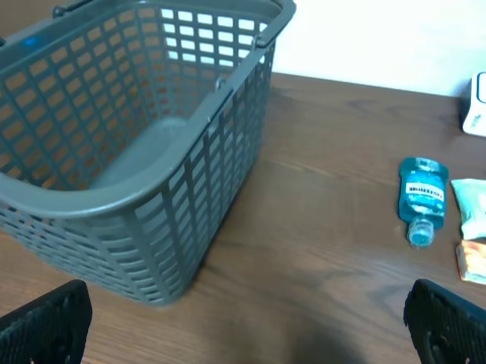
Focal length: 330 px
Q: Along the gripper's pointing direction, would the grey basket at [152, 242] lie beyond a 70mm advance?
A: Yes
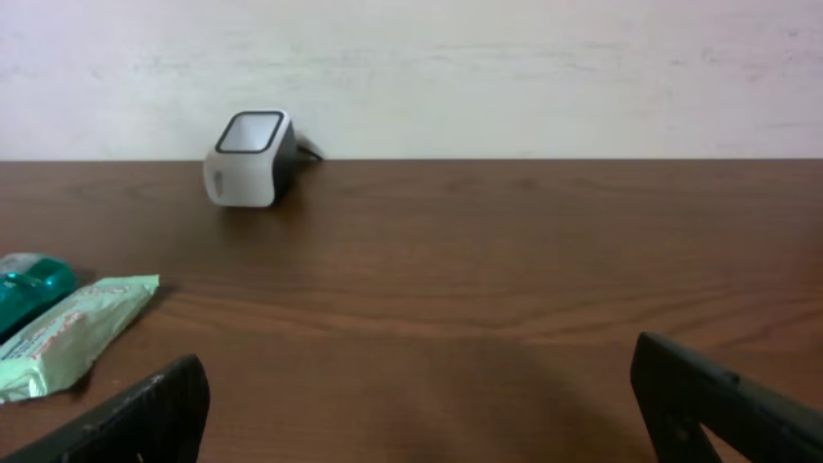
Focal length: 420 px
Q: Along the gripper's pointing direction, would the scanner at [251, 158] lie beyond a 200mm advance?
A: Yes
